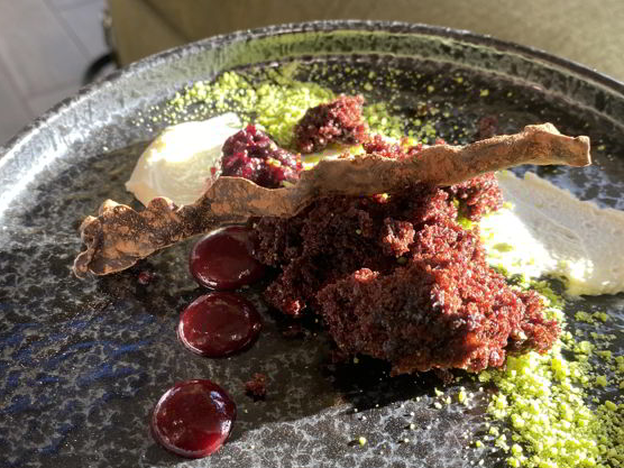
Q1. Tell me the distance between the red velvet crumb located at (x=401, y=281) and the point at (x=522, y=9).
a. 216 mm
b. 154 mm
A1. a.

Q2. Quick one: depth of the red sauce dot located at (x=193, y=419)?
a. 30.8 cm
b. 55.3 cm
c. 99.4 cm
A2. a.

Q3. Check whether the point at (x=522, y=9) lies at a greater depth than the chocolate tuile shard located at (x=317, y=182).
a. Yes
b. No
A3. a.

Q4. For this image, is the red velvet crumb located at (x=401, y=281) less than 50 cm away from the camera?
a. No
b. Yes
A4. b.

